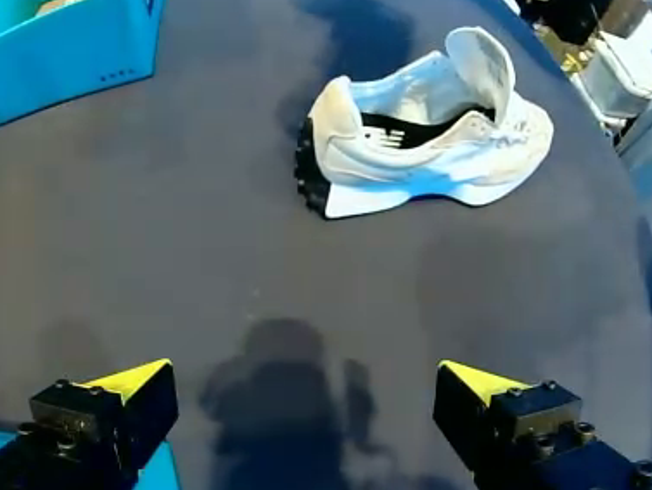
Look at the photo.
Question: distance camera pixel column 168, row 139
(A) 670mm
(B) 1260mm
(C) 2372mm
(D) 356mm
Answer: D

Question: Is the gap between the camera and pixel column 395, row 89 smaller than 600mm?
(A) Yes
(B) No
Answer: A

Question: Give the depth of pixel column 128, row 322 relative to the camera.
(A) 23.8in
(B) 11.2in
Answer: B

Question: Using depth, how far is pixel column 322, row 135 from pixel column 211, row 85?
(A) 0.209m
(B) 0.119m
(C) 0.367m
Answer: A

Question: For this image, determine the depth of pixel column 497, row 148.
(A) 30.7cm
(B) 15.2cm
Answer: A

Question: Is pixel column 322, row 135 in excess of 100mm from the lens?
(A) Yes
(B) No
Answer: A

